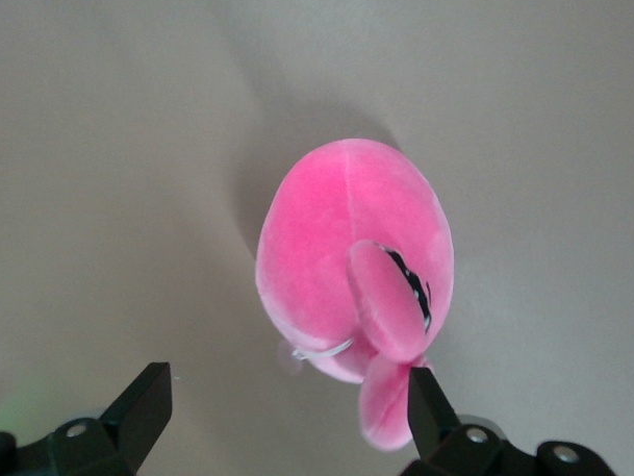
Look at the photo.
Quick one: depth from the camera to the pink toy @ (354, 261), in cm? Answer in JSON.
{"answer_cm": 19.8}
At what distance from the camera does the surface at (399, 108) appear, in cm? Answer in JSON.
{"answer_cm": 33.0}
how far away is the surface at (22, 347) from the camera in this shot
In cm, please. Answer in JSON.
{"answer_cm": 42.9}
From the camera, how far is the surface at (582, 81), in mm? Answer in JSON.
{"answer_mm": 316}
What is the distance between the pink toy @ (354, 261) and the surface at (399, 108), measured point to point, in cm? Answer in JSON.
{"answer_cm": 18.4}
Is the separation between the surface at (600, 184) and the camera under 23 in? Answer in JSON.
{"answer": true}
